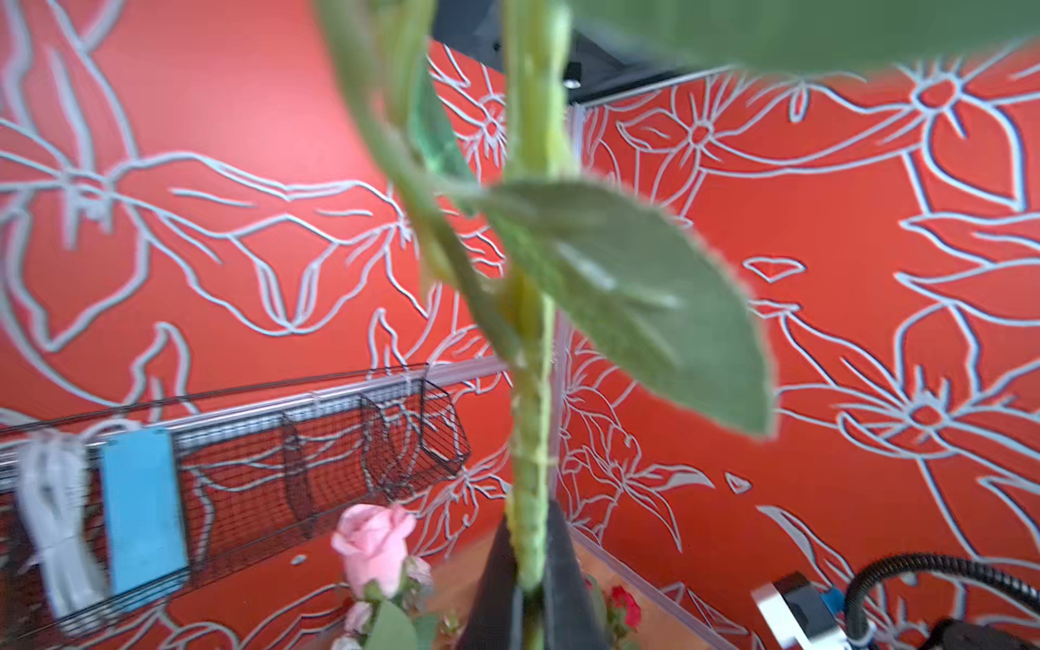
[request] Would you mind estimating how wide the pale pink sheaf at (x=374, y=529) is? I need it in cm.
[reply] roughly 5.4 centimetres
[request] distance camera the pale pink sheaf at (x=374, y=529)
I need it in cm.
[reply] I'd estimate 25.8 centimetres.
